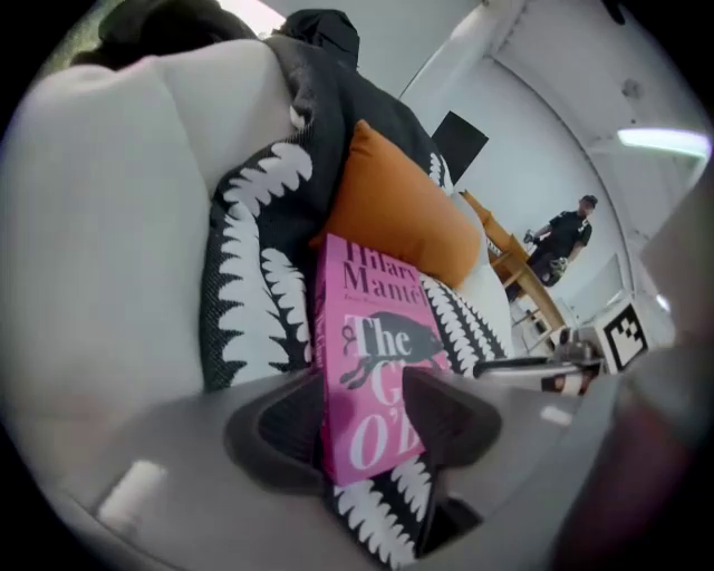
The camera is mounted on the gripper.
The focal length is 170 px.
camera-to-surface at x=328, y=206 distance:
0.201 m
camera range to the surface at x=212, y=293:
0.077 m
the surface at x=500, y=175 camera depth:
1.682 m
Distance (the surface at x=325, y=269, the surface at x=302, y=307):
0.045 m
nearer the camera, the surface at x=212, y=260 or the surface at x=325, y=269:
the surface at x=212, y=260
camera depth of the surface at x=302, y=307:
0.153 m
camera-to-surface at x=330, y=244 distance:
0.195 m
